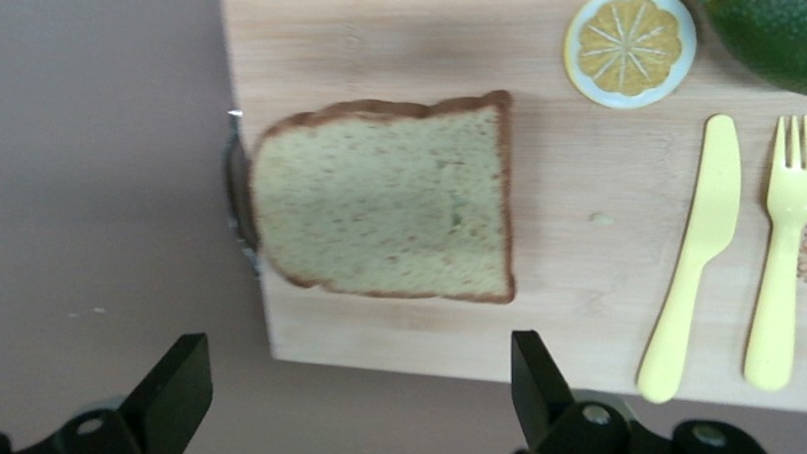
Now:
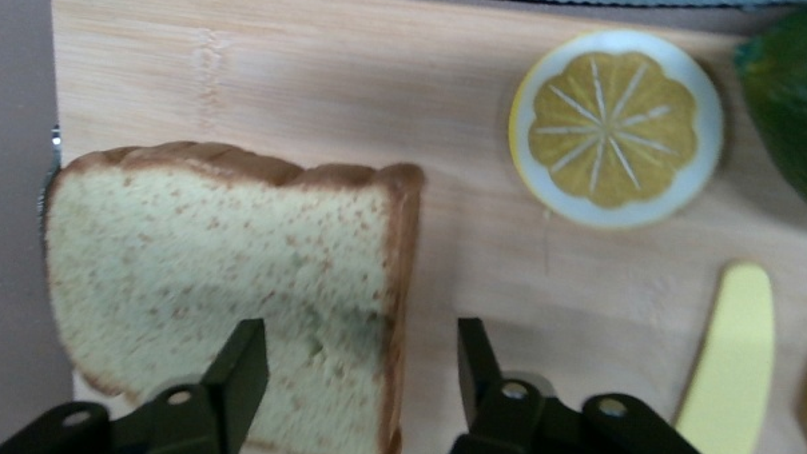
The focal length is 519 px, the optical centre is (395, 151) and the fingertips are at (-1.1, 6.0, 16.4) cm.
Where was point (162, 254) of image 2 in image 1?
[342, 179]
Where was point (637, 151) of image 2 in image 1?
[646, 57]
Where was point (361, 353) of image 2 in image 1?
[488, 216]
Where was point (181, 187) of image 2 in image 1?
[352, 131]
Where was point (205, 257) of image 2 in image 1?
[373, 175]
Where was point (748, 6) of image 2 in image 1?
out of view
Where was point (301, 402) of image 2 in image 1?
[449, 259]
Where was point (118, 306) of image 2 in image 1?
[311, 222]
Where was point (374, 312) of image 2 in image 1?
[495, 187]
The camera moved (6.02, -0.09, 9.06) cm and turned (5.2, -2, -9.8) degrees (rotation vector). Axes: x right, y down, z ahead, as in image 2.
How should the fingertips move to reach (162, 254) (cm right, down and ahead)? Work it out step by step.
In image 1: (342, 179)
Lens distortion: small
Corrected for the turn = (342, 179) rotated by (-5.2, 2, 9.8) degrees = (352, 218)
Parallax in x = 352 - 162 = 190 px
Pixels from centre = 352 - 395 = -43 px
Depth = (focal length * move right - pixels from centre * move ahead) / parallax = (519 * 6.02 - (-43) * 9.06) / 190 = (3124.38 - (-389.58)) / 190 = 3513.96 / 190 = 18.5 cm
Right of the camera = (x - centre x) * depth / focal length = (162 - 395) * 18.5 / 519 = -8.3 cm
Down from the camera = (y - centre y) * depth / focal length = (254 - 151) * 18.5 / 519 = 3.7 cm
From the fingertips = (right, down, depth) - fingertips = (-8.3, 3.7, 18.5) - (-1.1, 6.0, 16.4) = (-7.2, -2.3, 2.1) cm
Between the fingers? no
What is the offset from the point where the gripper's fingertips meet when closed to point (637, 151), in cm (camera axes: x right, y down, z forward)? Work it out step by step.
In image 1: (646, 57)
Lens distortion: small
Corrected for the turn = (646, 57) rotated by (-5.2, 2, 9.8) degrees = (675, 149)
Parallax in x = 675 - 637 = 38 px
Pixels from centre = 675 - 395 = 280 px
Depth = (focal length * move right - pixels from centre * move ahead) / parallax = (519 * 6.02 - 280 * 9.06) / 38 = (3124.38 - 2536.8) / 38 = 587.58 / 38 = 15.5 cm
Right of the camera = (x - centre x) * depth / focal length = (637 - 395) * 15.5 / 519 = 7.2 cm
Down from the camera = (y - centre y) * depth / focal length = (151 - 151) * 15.5 / 519 = 0.0 cm
From the fingertips = (right, down, depth) - fingertips = (7.2, 0.0, 15.5) - (-1.1, 6.0, 16.4) = (8.3, -6.0, -0.9) cm
Between the fingers? no
